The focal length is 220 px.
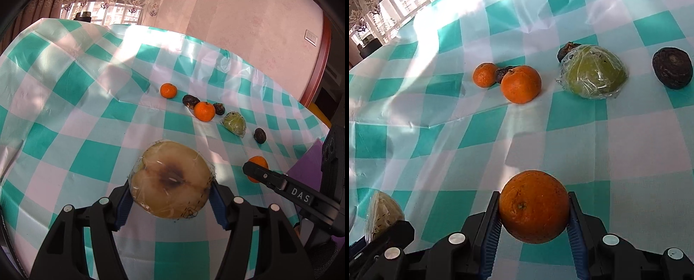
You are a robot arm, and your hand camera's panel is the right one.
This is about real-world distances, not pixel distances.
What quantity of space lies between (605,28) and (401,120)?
1.096 feet

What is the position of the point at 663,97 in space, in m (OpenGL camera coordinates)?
(0.118, 0.036, -0.151)

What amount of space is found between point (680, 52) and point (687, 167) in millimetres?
105

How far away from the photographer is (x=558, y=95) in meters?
0.221

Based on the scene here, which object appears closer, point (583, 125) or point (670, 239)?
point (670, 239)

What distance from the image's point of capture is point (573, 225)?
0.091m

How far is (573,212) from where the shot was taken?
9.7 centimetres

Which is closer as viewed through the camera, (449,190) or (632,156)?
(632,156)

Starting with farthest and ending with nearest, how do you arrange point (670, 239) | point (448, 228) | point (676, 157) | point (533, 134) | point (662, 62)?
point (533, 134), point (448, 228), point (662, 62), point (676, 157), point (670, 239)

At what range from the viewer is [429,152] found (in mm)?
278

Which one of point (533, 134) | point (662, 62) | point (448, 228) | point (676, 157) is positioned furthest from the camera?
point (533, 134)

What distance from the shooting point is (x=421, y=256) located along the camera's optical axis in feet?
0.234

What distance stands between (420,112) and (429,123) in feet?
0.079

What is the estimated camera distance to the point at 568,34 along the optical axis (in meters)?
0.291

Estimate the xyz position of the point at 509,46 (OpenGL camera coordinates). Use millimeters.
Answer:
(-22, 151, -330)

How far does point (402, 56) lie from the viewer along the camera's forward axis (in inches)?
14.57

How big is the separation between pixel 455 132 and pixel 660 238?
0.838 ft

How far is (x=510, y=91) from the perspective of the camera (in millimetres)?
229

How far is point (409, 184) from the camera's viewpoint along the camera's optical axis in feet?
0.834

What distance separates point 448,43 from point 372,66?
163mm

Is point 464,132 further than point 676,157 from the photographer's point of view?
Yes

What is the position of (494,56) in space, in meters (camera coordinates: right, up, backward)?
(-0.046, 0.138, -0.340)

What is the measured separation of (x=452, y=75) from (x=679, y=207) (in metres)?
0.361
